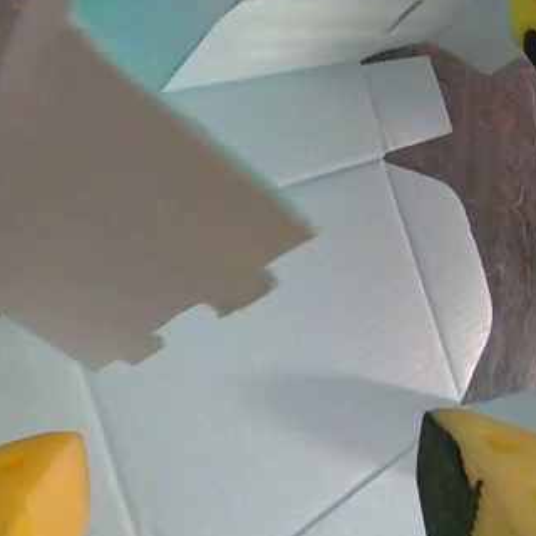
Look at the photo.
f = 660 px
Along the direction of approach, how far does the paper box at (268, 350) lie ahead of the tips, in inches? Format: JSON
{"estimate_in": 3.9}
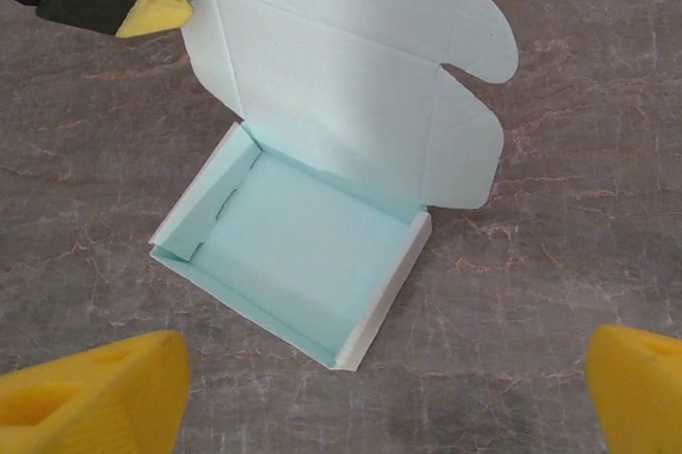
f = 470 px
Along the direction of approach, how far does the shallow rectangular tray at (305, 248) lie ahead of the tips, in inches? Format: JSON
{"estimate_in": 7.9}
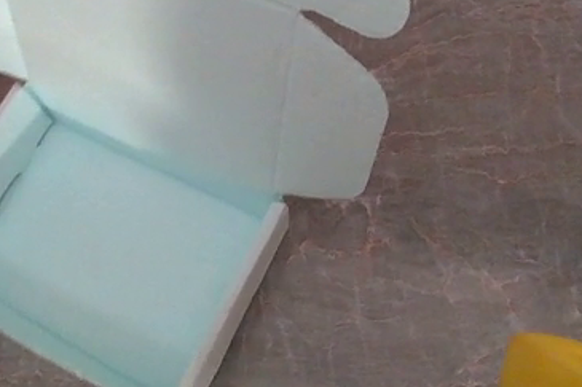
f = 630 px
Along the direction of approach, how far does the open tray at (107, 247) lie ahead of the tips, in inches? Format: JSON
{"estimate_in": 7.6}
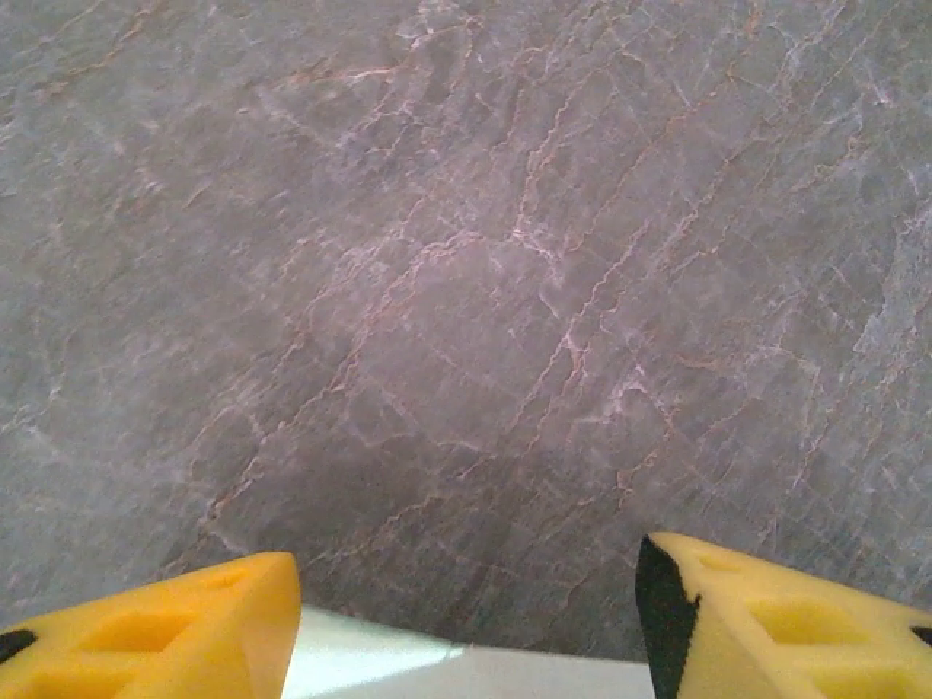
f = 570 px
Along the direction of approach, how far does the paper box at (439, 669) lie ahead of the tips, in inches? Format: JSON
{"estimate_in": 2.5}
